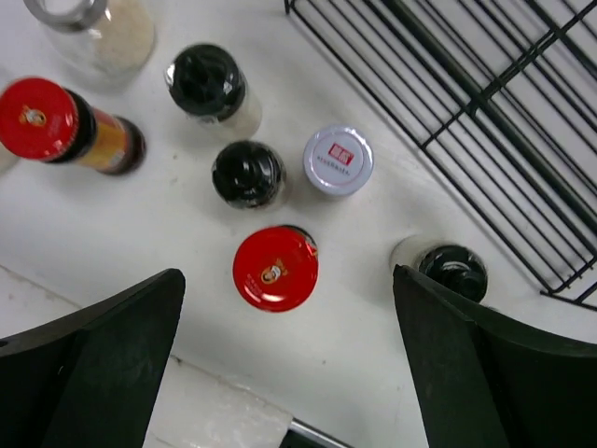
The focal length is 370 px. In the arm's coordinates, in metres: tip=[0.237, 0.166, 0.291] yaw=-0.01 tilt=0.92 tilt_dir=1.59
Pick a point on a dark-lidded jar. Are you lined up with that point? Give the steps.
Dark-lidded jar: at (249, 177)
Spot straight below the gripper: (301, 259)
Error right in the picture ≈ -0.042 m
Error up in the picture ≈ 0.066 m
Picture right, in the arm's axes = (cos(yaw), sin(yaw)) = (cos(-0.01), sin(-0.01)) = (1.000, -0.010)
Picture up, in the arm's axes = (-sin(yaw), cos(yaw)) = (0.010, 1.000)
Move = error right × picture right + error up × picture up = -0.042 × (1.000, -0.010) + 0.066 × (0.010, 1.000) = (-0.041, 0.066) m
Goal = tip + move = (0.237, 0.166) + (-0.041, 0.066) = (0.196, 0.232) m
Length of the move = √((-0.041)² + 0.066²) = 0.078 m
Lined up (within 0.02 m)? 0.078 ≥ 0.02, so no
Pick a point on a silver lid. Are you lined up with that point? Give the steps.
Silver lid: at (81, 18)
Spot straight below the gripper: (301, 259)
Error right in the picture ≈ -0.189 m
Error up in the picture ≈ 0.211 m
Picture right, in the arm's axes = (cos(yaw), sin(yaw)) = (cos(-0.01), sin(-0.01)) = (1.000, -0.010)
Picture up, in the arm's axes = (-sin(yaw), cos(yaw)) = (0.010, 1.000)
Move = error right × picture right + error up × picture up = -0.189 × (1.000, -0.010) + 0.211 × (0.010, 1.000) = (-0.187, 0.213) m
Goal = tip + move = (0.237, 0.166) + (-0.187, 0.213) = (0.050, 0.379) m
Length of the move = √((-0.187)² + 0.213²) = 0.283 m
Lined up (within 0.02 m)? 0.283 ≥ 0.02, so no
